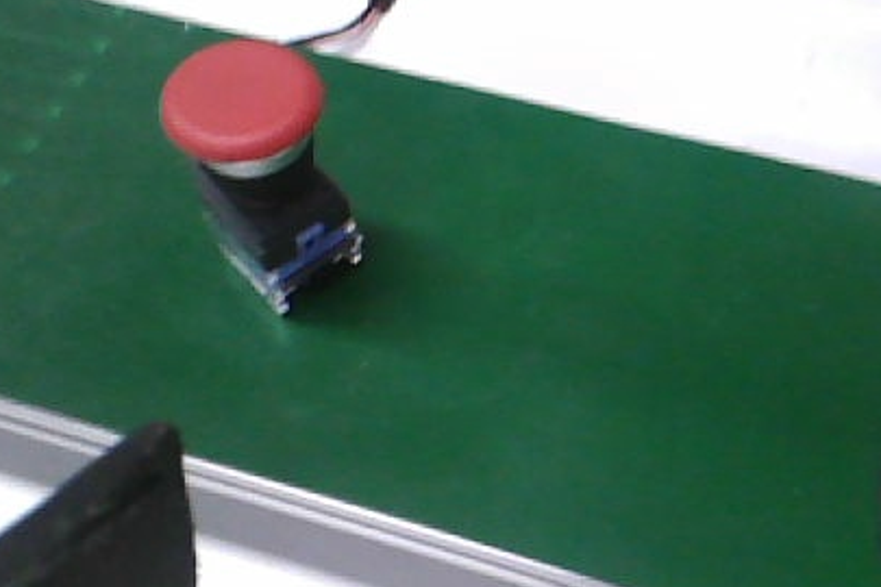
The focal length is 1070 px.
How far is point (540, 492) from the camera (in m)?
0.277
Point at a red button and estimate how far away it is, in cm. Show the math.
Location: (244, 96)
Opposite edges: (162, 101), (323, 101)
Span in the image = 323 − 162 = 161 px
True span ≈ 3.8 cm
Distance from the camera = focal length × true span / span in the image = 1070 × 3.8 / 161 = 25.3 cm
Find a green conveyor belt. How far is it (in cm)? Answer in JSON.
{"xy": [616, 355], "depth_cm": 30.1}
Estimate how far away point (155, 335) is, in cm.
30.0
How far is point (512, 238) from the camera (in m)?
0.323
